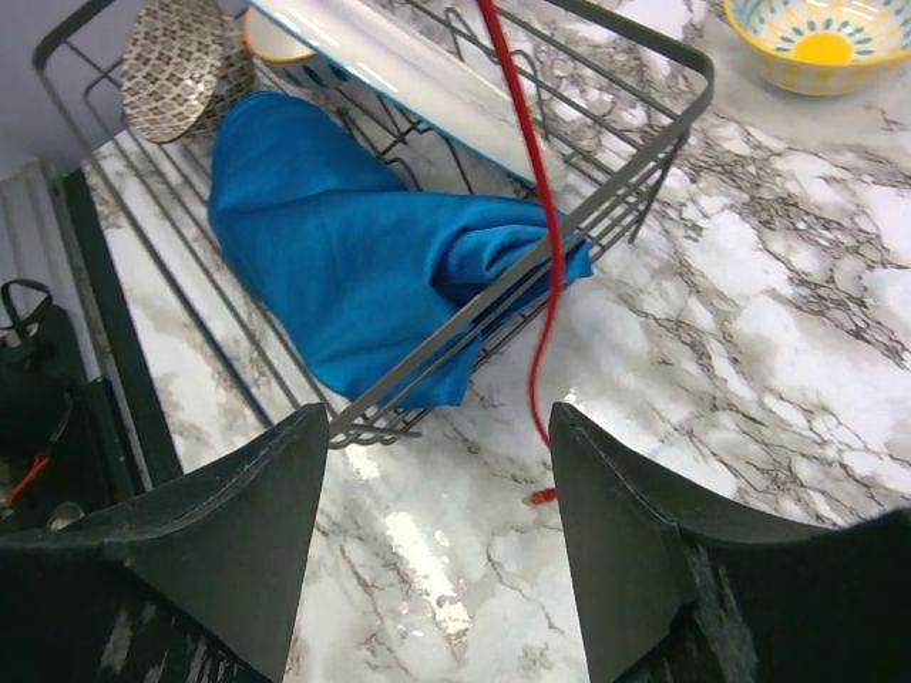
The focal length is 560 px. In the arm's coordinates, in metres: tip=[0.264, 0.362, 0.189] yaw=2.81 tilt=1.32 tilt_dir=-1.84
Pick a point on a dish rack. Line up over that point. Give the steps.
Dish rack: at (621, 145)
Where the gripper would land: (528, 512)
Error right in the image ≈ 0.079 m
Error up in the image ≈ 0.231 m
Image right, in the arm's axes = (cos(yaw), sin(yaw)) = (cos(2.81), sin(2.81)) = (-0.946, 0.326)
Image up, in the arm's axes = (-sin(yaw), cos(yaw)) = (-0.326, -0.946)
Move = error right · image right + error up · image up = 0.079 · (-0.946, 0.326) + 0.231 · (-0.326, -0.946) = (-0.150, -0.193) m
New position = tip + move = (0.264, 0.362) + (-0.150, -0.193) = (0.114, 0.169) m
Distance to move = √((-0.150)² + (-0.193)²) = 0.244 m
Lined up already (within 0.02 m)? 0.244 ≥ 0.02, so no
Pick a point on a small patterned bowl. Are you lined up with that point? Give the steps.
Small patterned bowl: at (812, 46)
Where the gripper would land: (528, 512)
Error right in the image ≈ 0.201 m
Error up in the image ≈ 0.269 m
Image right, in the arm's axes = (cos(yaw), sin(yaw)) = (cos(2.81), sin(2.81)) = (-0.946, 0.326)
Image up, in the arm's axes = (-sin(yaw), cos(yaw)) = (-0.326, -0.946)
Move = error right · image right + error up · image up = 0.201 · (-0.946, 0.326) + 0.269 · (-0.326, -0.946) = (-0.278, -0.189) m
New position = tip + move = (0.264, 0.362) + (-0.278, -0.189) = (-0.014, 0.173) m
Distance to move = √((-0.278)² + (-0.189)²) = 0.336 m
Lined up (within 0.02 m)? 0.336 ≥ 0.02, so no
